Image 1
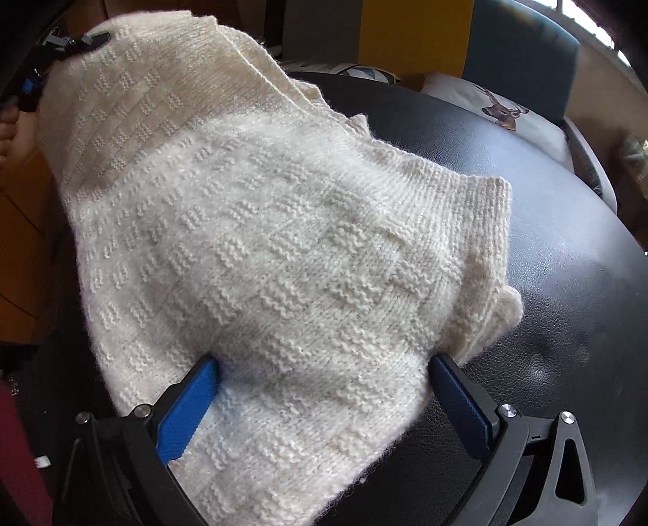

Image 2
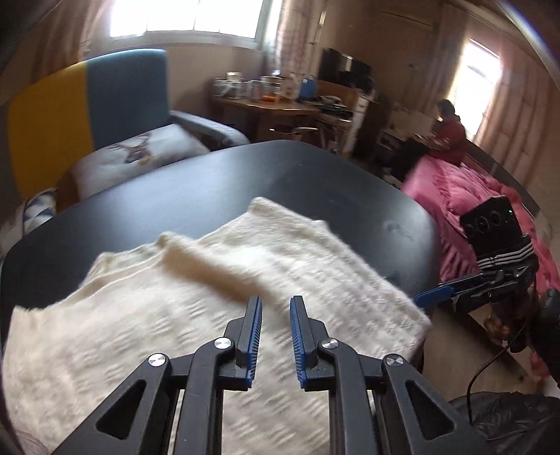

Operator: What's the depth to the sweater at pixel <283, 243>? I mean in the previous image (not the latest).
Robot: ~4.8 inches
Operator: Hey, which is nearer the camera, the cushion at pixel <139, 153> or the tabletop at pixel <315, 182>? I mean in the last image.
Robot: the tabletop
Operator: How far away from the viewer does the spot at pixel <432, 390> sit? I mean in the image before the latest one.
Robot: ~4.1 inches
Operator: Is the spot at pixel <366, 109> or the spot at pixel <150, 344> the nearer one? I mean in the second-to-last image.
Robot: the spot at pixel <150, 344>
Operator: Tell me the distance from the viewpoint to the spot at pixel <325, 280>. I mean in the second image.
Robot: ~8.5 inches
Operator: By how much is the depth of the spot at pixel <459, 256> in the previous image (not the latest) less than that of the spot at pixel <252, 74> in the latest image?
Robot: 44.5 inches
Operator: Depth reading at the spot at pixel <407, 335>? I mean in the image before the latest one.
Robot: ~4.2 inches
